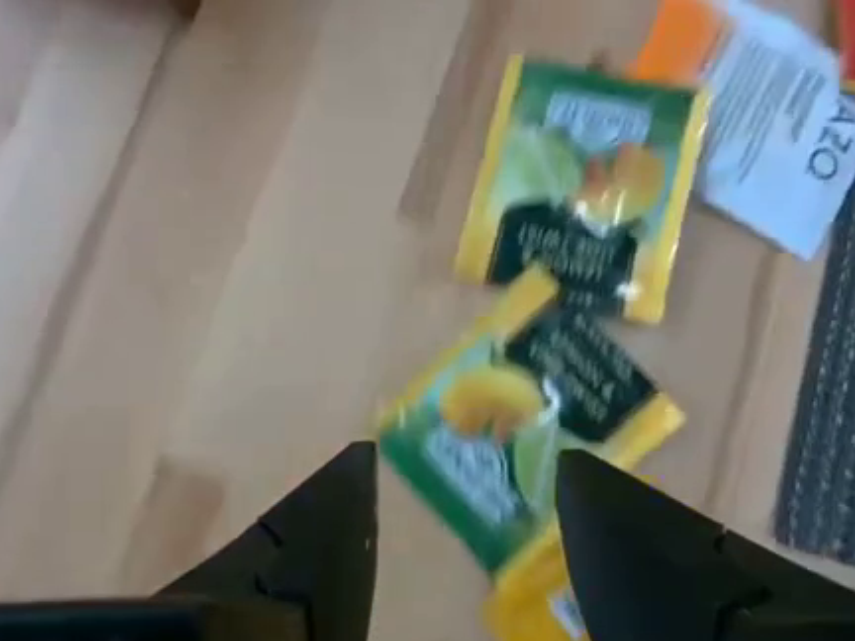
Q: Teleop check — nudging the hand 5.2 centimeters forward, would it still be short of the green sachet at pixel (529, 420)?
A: yes
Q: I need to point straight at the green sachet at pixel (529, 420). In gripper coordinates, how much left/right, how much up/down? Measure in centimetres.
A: right: 2.3 centimeters and down: 2.8 centimeters
